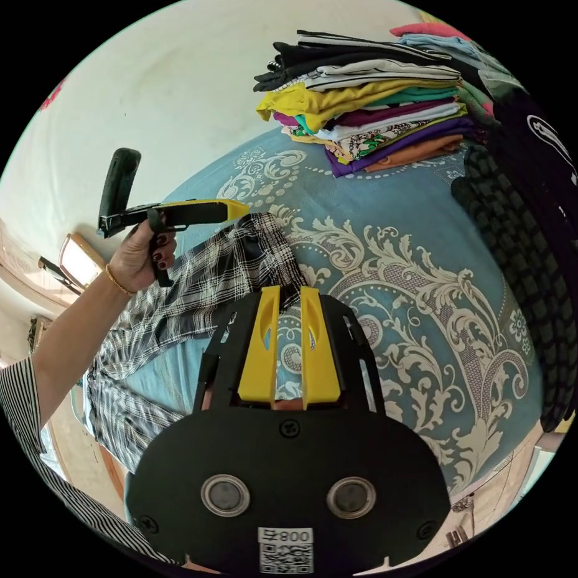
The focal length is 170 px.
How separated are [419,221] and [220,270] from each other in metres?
0.406

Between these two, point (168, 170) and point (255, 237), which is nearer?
point (255, 237)

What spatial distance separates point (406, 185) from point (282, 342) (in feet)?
1.312

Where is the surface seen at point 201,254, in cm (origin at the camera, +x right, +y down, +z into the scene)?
(-23.1, -9.4, 42.5)

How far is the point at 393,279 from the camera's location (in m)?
0.233

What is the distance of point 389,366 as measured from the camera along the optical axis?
190 mm

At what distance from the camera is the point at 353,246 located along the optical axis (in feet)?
0.903

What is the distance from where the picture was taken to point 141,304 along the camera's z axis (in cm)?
47.9

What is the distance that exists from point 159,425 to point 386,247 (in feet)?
1.977

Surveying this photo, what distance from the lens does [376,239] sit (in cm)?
26.5

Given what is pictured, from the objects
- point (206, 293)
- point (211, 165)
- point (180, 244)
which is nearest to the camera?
point (206, 293)

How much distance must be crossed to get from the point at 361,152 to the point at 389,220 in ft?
0.482

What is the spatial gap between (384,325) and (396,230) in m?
0.167

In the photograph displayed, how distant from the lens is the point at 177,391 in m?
0.295

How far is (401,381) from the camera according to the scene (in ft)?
0.577

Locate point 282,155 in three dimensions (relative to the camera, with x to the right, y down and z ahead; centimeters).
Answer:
(-2.2, -45.5, 49.8)

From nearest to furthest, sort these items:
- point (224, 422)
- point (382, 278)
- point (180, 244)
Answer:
1. point (224, 422)
2. point (382, 278)
3. point (180, 244)

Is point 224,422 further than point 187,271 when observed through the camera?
No

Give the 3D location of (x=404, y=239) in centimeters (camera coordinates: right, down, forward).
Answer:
(19.1, -8.4, 24.6)

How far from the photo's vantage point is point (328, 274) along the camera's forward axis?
272 millimetres

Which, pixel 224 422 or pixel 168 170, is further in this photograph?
pixel 168 170

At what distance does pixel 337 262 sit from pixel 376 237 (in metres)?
0.084

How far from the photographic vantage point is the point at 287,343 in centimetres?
25.2
